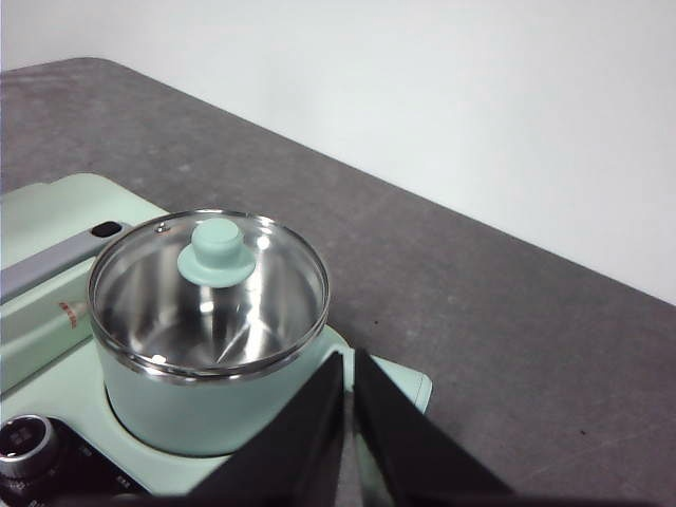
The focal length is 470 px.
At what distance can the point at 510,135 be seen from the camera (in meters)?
0.65

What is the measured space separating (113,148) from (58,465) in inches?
20.49

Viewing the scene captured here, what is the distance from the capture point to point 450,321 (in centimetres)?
54.7

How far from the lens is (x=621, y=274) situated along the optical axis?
0.67m

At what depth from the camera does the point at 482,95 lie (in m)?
0.64

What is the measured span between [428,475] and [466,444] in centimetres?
39.6

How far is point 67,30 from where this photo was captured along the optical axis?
964 mm

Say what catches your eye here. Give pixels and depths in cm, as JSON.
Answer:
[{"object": "steamer", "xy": [201, 392], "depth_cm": 27.3}]

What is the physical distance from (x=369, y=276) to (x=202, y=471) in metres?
0.32

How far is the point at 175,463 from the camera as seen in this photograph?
1.033 feet

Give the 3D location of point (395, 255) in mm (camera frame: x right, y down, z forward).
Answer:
(65, 4, 626)

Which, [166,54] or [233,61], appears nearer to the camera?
[233,61]

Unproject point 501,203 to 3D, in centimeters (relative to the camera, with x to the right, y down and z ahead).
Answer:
(22.8, -7.1, 70.2)

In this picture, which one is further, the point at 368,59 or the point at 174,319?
the point at 368,59

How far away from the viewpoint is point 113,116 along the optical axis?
77.8 centimetres

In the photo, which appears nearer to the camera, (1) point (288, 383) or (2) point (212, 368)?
(2) point (212, 368)

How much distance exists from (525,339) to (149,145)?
59.7cm

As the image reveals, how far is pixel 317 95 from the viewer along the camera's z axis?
30.10 inches
